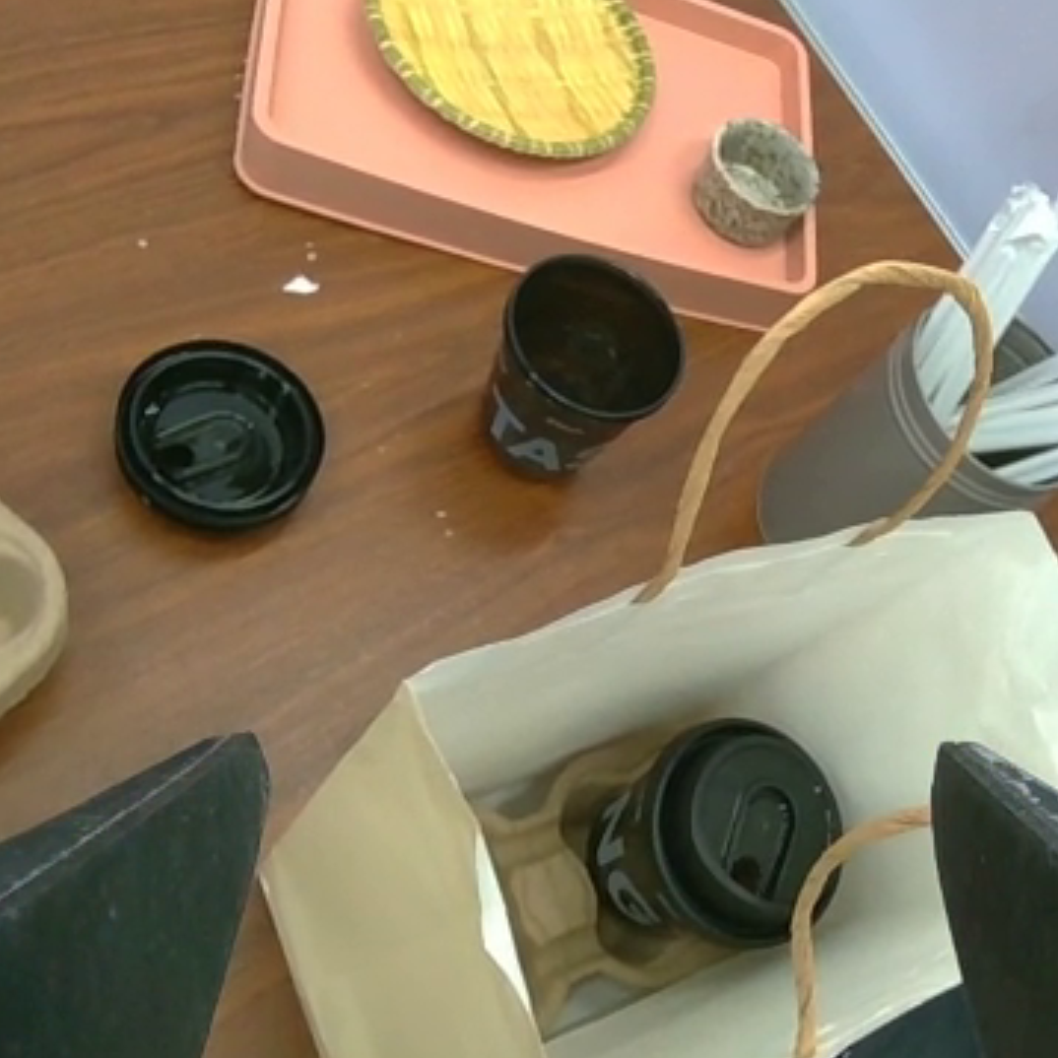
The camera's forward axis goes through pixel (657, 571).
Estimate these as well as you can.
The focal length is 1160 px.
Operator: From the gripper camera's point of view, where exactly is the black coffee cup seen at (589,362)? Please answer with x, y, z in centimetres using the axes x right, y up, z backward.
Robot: (-3.4, 10.5, -57.9)
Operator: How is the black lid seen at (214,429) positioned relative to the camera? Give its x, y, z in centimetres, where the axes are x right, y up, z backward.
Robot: (-20.4, 6.5, -53.0)
